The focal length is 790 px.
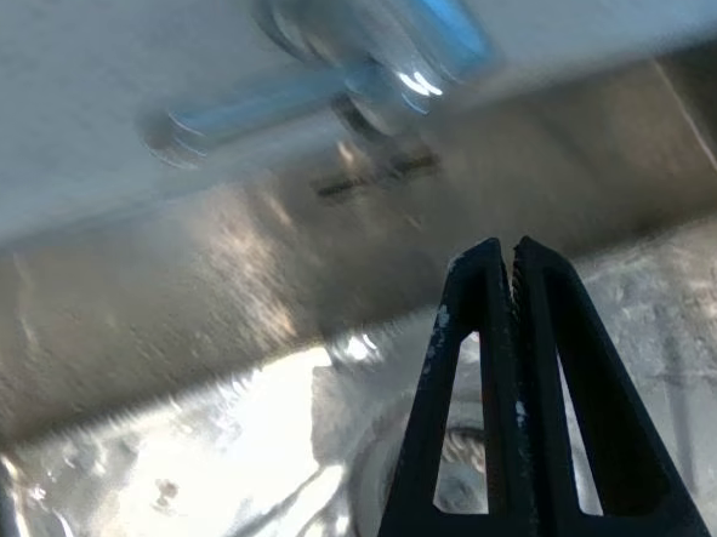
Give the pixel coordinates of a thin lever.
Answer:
[245,106]

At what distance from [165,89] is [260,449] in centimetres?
27.5

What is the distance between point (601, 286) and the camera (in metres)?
0.494

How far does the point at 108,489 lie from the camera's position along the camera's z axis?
502mm

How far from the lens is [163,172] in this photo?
0.287m

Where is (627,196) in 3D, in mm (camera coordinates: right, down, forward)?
(159, -42, 451)

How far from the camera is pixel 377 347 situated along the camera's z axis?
1.725ft

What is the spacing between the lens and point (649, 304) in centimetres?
48.2

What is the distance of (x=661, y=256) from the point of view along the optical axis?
0.488 metres

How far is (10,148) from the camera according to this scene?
29.2 centimetres

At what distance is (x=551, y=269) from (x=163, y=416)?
437 millimetres

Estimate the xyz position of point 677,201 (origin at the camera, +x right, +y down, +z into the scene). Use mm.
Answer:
(196, -41, 466)

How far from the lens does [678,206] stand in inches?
18.54

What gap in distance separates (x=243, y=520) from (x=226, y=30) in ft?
1.019
